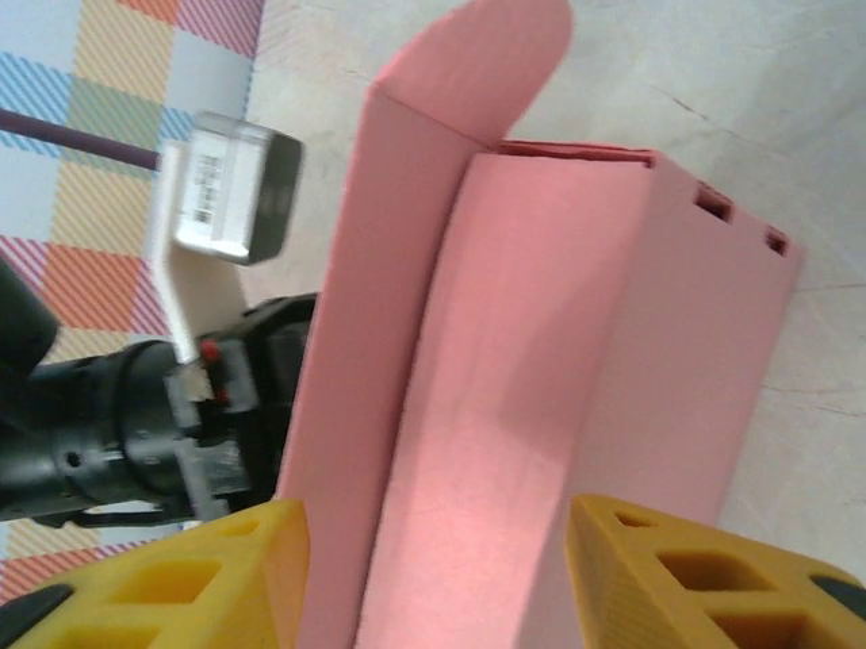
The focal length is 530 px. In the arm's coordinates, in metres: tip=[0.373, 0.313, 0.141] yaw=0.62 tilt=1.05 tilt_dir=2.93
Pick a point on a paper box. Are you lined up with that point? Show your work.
Paper box: at (541, 380)
Where the gripper would land if it went straight down: (525, 515)
Gap right in the image ≈ 0.008 m
Gap up in the image ≈ 0.027 m
Image right, in the arm's axes = (cos(yaw), sin(yaw)) = (cos(0.62), sin(0.62)) = (0.814, 0.581)
Image up, in the arm's axes = (-sin(yaw), cos(yaw)) = (-0.581, 0.814)
Move = gap right × image right + gap up × image up = 0.008 × (0.814, 0.581) + 0.027 × (-0.581, 0.814) = (-0.009, 0.027) m
New position = tip + move = (0.373, 0.313) + (-0.009, 0.027) = (0.364, 0.340) m
Length of the move = √((-0.009)² + 0.027²) = 0.028 m
Lined up (within 0.02 m)? 0.028 ≥ 0.02, so no
